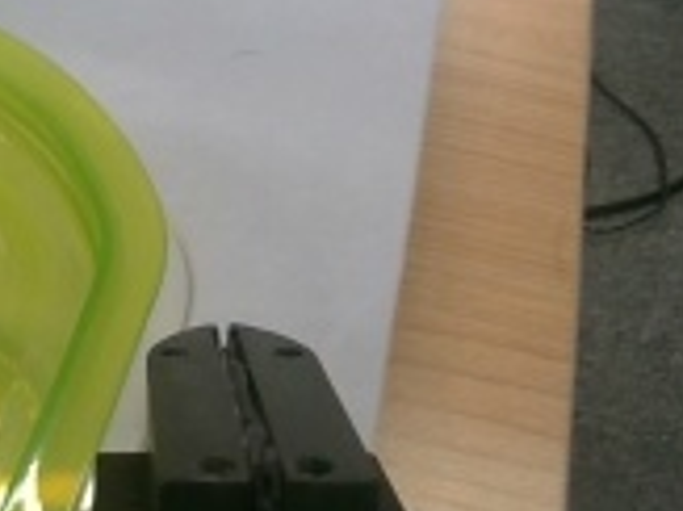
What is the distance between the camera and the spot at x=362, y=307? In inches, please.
Somewhere near 7.3 inches.

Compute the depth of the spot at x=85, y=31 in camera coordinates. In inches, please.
Its depth is about 8.5 inches.

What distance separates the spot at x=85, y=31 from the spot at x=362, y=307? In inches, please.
Around 3.8 inches, point to point.

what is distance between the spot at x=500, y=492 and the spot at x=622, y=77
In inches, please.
It comes to 40.0 inches.

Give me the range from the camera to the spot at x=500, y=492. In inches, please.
Estimated at 7.4 inches.

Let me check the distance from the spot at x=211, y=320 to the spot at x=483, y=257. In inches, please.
It's about 2.9 inches.

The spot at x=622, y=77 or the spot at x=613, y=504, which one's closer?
Pretty sure it's the spot at x=613, y=504.

